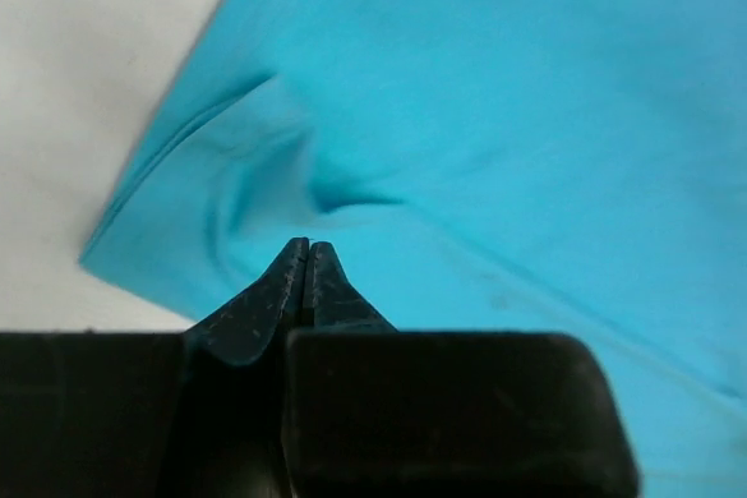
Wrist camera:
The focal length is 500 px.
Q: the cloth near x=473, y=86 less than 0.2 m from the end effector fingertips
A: yes
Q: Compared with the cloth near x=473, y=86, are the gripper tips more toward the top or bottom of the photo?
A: bottom
